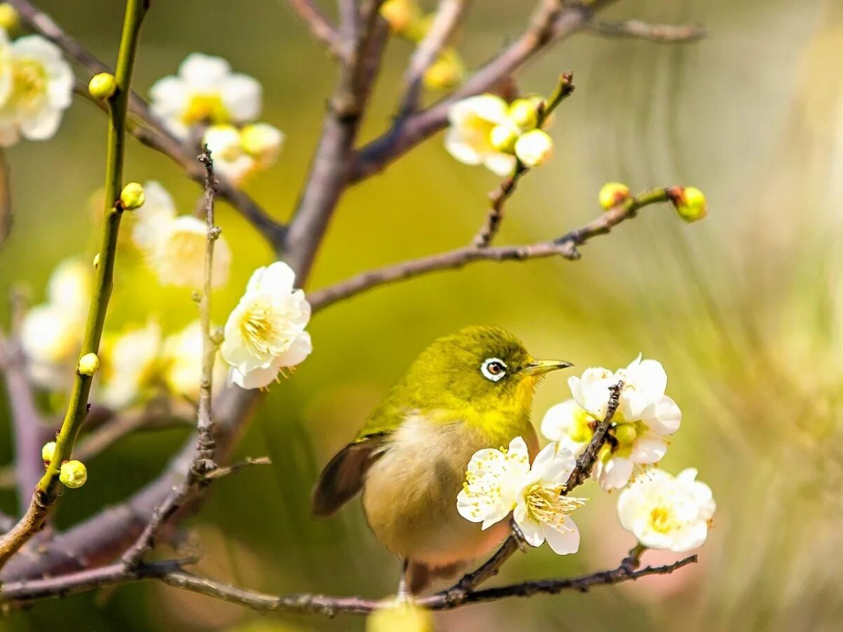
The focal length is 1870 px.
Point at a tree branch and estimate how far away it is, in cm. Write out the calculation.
Position in the image: (490, 252)
Edges: (309, 300), (672, 201)
Apparent size = sqrt((672 - 309)^2 + (300 - 201)^2) = 376 px
Actual size: about 10.3 cm
Depth = focal length * actual size / apparent size = 1870 * 10.3 / 376 = 51.2 cm
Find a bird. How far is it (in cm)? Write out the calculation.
Position in the image: (435, 448)
Edges: (384, 544), (505, 331)
Apparent size = sqrt((505 - 384)^2 + (544 - 331)^2) = 245 px
Actual size: about 7.7 cm
Depth = focal length * actual size / apparent size = 1870 * 7.7 / 245 = 58.8 cm
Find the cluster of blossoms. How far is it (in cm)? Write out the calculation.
Position in the image: (614, 468)
Edges: (462, 487), (695, 471)
Apparent size = sqrt((695 - 462)^2 + (487 - 471)^2) = 234 px
Actual size: about 5.7 cm
Depth = focal length * actual size / apparent size = 1870 * 5.7 / 234 = 45.6 cm
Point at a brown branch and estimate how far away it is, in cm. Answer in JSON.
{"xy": [310, 602], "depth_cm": 45.6}
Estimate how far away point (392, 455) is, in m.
0.598
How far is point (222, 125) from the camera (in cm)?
58.3
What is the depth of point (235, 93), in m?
0.579
